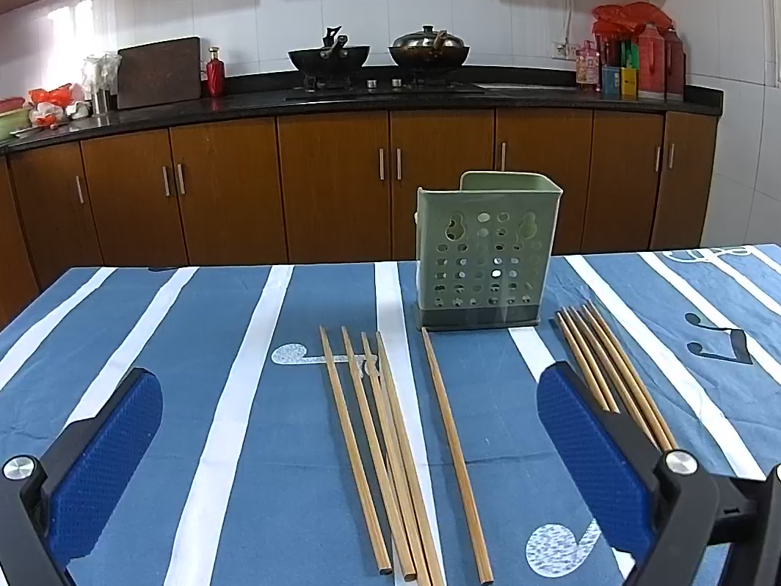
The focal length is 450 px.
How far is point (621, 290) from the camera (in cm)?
47.8
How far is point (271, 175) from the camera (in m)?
1.513
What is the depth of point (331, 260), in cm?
164.3
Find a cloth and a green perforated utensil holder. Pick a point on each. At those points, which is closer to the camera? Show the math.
Cloth: at (231, 576), depth ≈ 19.5 cm
Green perforated utensil holder: at (484, 237), depth ≈ 39.2 cm
Depths: 19.5 < 39.2
Closer: cloth
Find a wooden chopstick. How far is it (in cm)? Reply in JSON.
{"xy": [434, 370], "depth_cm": 36.7}
